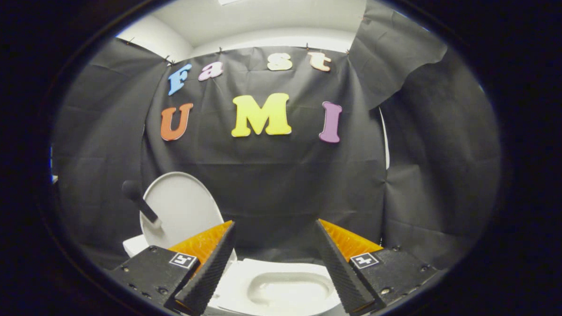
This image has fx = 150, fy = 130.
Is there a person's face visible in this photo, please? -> No, there is no person's face visible in this photo.
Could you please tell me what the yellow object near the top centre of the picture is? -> A yellow letter M
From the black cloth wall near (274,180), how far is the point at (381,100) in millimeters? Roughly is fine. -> Roughly 899 mm.
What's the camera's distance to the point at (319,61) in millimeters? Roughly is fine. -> Roughly 925 mm.
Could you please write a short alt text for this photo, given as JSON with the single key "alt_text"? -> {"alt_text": "Fisheye view past two gripper fingers towards a dark backdrop decorated with colourful letters, with white objects below."}
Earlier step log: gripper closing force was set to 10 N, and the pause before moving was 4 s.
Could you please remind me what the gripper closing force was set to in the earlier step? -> The gripper closing force was set to 10 N.
